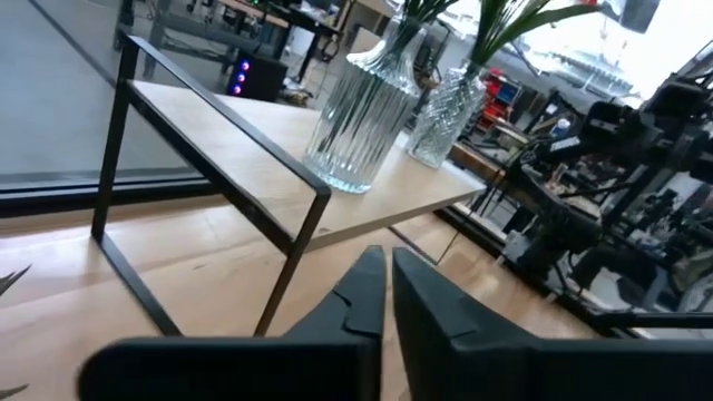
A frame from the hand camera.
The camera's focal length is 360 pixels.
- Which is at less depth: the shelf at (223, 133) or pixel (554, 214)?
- The nearer one is the shelf at (223, 133).
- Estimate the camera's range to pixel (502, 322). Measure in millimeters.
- About 63 mm.
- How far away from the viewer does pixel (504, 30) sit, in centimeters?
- The camera is 41.4 cm from pixel (504, 30).
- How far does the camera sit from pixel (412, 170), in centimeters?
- It's about 42.2 cm away.
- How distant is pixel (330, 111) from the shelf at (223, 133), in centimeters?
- They're about 8.1 cm apart.
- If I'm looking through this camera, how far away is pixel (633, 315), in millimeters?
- I'd estimate 616 mm.
